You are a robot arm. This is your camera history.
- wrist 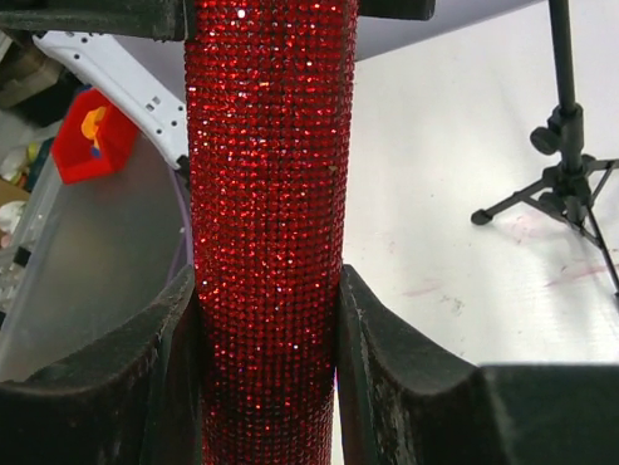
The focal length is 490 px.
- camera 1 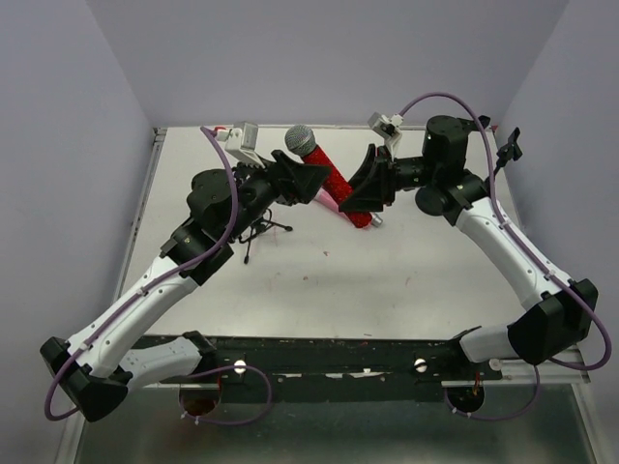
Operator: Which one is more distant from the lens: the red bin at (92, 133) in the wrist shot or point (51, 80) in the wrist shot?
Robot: point (51, 80) in the wrist shot
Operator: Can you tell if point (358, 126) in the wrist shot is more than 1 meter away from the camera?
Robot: no
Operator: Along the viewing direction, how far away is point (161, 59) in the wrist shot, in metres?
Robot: about 0.820 meters
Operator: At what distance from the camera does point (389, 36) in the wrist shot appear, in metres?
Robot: about 0.752 meters
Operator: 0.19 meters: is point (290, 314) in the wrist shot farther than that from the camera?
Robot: no
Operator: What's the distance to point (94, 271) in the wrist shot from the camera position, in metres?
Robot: about 0.748 meters
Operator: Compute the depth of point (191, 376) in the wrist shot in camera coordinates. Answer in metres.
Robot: about 0.105 meters
